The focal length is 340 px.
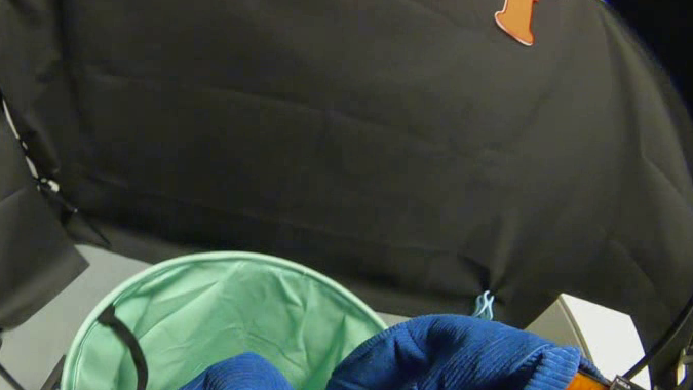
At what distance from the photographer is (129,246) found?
81.6 cm

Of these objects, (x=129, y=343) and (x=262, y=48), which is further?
(x=262, y=48)

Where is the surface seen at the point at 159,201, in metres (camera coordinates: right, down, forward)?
(-0.487, 0.008, 0.766)

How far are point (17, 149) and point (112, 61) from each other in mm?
344

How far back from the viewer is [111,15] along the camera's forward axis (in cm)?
46.8

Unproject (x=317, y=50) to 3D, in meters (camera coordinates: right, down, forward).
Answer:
(-0.031, -0.344, 0.634)

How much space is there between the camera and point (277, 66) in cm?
63.7

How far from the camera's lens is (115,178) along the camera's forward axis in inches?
27.36

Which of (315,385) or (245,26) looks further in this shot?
(245,26)

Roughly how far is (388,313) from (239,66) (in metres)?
1.05

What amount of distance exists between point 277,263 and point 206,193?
1.590 feet

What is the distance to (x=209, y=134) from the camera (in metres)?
0.69

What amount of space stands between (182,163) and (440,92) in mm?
659

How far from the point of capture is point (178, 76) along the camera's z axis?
1.964 ft

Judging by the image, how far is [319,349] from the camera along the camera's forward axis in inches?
16.78

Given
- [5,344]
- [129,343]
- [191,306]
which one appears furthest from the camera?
[5,344]

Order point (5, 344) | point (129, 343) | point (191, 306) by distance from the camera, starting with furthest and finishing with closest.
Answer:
point (5, 344) → point (191, 306) → point (129, 343)

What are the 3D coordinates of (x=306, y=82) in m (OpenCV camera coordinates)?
(-0.066, -0.275, 0.673)

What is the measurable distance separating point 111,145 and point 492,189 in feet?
3.46

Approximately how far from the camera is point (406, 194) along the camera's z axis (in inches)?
35.29

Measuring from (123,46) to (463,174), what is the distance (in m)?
0.90

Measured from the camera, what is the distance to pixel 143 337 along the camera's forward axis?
1.021 ft

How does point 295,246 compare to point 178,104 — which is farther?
point 295,246
